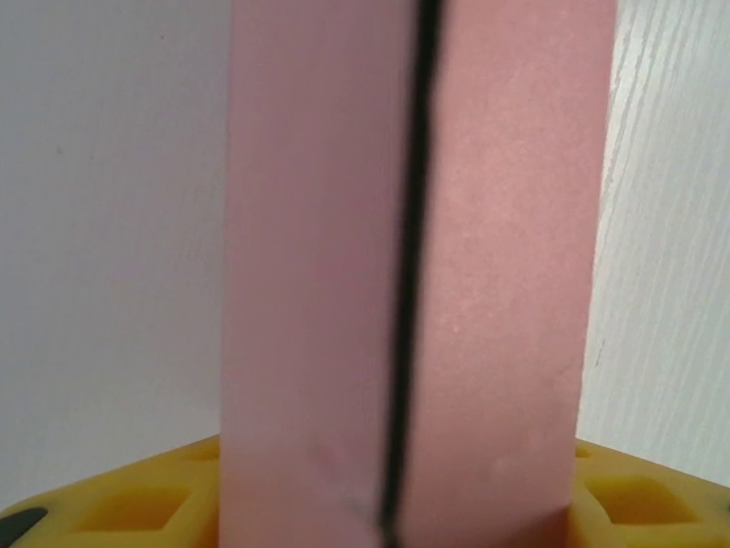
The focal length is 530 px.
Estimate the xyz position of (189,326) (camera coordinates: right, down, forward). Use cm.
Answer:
(-5.1, 1.5, 15.2)

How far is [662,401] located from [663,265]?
45 mm

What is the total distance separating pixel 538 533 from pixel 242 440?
37 mm

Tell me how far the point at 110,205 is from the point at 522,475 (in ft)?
0.424

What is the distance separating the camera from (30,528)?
6.1 centimetres

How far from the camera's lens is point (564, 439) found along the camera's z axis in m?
0.062

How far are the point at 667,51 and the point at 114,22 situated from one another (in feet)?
0.525

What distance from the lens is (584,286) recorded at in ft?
0.201

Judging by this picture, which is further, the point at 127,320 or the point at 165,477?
the point at 127,320

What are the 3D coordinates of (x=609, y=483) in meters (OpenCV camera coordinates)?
(0.033, 0.028, 0.071)

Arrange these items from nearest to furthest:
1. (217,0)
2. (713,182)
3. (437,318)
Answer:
(437,318) < (217,0) < (713,182)

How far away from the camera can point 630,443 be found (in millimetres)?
173

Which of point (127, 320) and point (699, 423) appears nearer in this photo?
point (127, 320)

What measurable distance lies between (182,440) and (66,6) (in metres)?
0.125

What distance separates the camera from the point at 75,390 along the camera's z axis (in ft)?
0.494

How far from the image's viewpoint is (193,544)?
0.198ft

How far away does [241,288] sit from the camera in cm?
6.4

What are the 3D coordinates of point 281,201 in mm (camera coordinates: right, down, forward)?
(-10, -8, 60)

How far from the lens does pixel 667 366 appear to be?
0.559 feet

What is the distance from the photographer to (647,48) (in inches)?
6.09

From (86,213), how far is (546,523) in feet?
0.447

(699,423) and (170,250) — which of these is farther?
(699,423)

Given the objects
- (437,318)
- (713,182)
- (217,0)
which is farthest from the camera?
(713,182)
